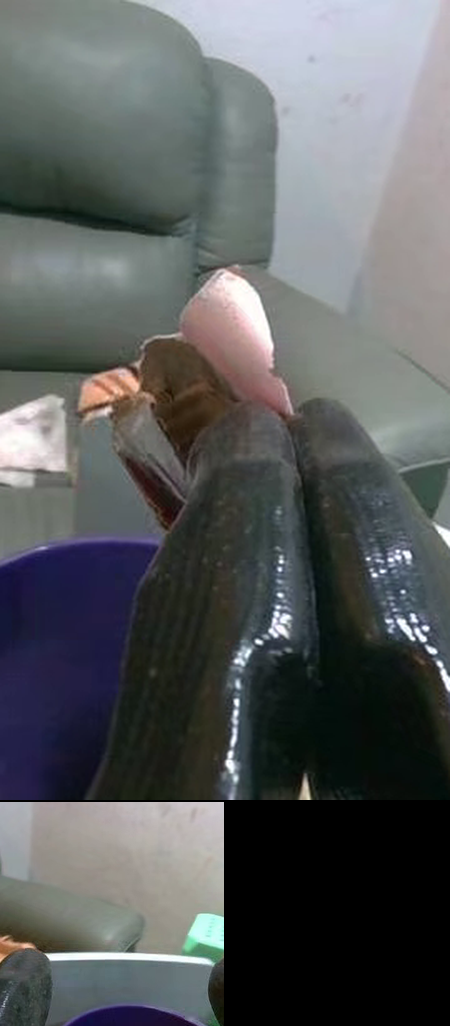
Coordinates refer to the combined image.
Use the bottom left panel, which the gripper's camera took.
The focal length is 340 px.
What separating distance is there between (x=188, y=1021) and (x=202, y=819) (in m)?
0.783

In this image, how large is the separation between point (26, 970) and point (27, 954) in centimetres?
1.4

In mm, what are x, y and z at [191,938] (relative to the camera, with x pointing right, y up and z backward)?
(202, -63, -857)

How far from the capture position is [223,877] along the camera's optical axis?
43.50 inches

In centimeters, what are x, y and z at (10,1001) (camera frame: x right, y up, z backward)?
(-2.1, -1.8, -6.8)

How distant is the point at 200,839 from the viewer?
1129 mm

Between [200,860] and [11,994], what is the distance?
44.72 inches

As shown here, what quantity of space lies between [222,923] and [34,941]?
1.736 ft

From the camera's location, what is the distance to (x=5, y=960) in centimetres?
9.1

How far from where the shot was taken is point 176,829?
117.5cm

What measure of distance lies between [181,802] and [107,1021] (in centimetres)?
85.8

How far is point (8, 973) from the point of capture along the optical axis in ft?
0.257

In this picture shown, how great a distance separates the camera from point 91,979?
1.878 feet

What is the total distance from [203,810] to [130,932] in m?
0.497

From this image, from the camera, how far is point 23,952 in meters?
0.098

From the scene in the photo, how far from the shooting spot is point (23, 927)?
3.139 ft

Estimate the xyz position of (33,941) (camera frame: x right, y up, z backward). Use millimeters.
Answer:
(-217, -78, -937)

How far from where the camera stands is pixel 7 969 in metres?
0.081
